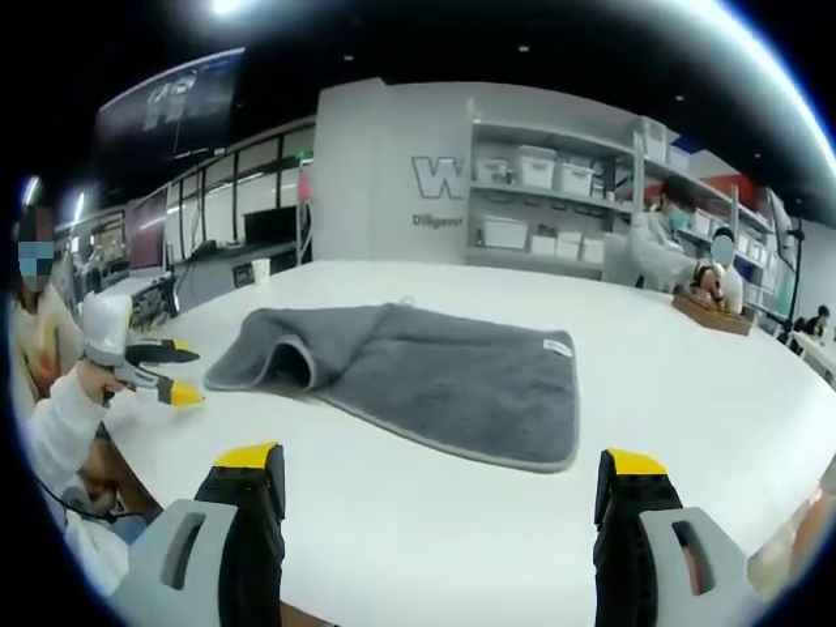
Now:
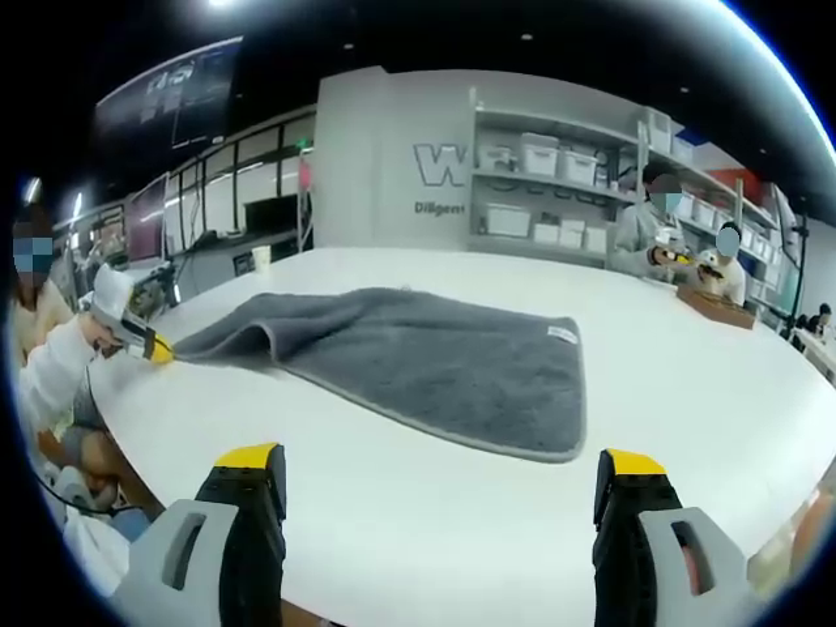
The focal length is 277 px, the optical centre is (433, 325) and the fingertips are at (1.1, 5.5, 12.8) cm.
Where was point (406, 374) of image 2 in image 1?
[403, 387]
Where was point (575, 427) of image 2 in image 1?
[568, 438]
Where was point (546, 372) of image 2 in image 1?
[540, 385]
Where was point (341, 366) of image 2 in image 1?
[343, 380]
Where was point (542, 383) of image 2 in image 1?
[536, 396]
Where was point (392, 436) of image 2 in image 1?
[390, 448]
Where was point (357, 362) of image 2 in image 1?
[357, 376]
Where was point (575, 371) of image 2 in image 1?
[568, 384]
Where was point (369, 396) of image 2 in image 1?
[367, 409]
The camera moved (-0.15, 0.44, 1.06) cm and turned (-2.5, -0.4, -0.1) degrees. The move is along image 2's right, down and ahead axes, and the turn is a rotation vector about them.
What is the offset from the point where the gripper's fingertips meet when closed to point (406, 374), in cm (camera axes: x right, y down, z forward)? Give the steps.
Same point in image 1: (403, 387)
Lens distortion: small
With the camera's turn undone = (403, 387) rotated by (2.5, 0.4, 0.1) degrees = (405, 374)
Disparity in x = 405 - 406 = -1 px, too small to triangulate
Estimated depth ≈ 32.2 cm
Right of the camera = (x - centre x) × depth / focal length = (406 - 433) × 32.2 / 277 = -3.1 cm
Down from the camera = (y - centre y) × depth / focal length = (374 - 325) × 32.2 / 277 = 5.7 cm
Offset = (right, down, depth) - fingertips = (-3.1, 5.7, 32.2) - (1.1, 5.5, 12.8) = (-4.2, 0.2, 19.4) cm
Between the fingers? no
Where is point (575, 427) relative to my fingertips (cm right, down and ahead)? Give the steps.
Same point in image 1: (568, 438)
Lens distortion: too large to triangulate
Estimated depth ≈ 23.7 cm
Right of the camera ≈ 14.2 cm
Down from the camera ≈ 10.2 cm
Offset = (right, down, depth) - fingertips = (14.2, 10.2, 23.7) - (1.1, 5.5, 12.8) = (13.1, 4.7, 10.9) cm
Between the fingers? no
